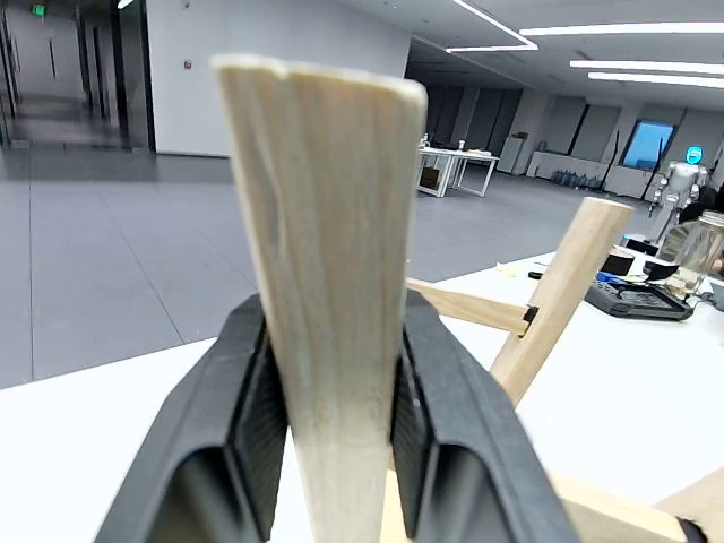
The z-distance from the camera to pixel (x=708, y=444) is 36.9 centimeters.
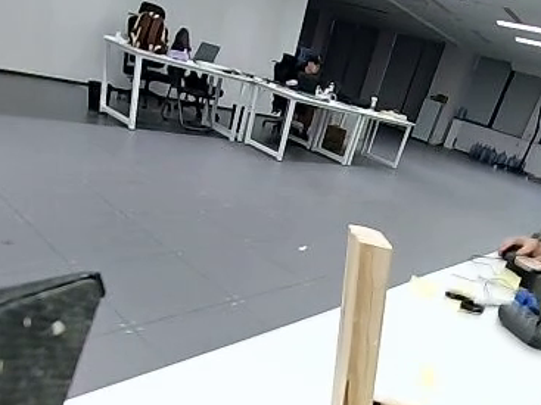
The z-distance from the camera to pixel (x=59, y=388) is 9.3 centimeters.
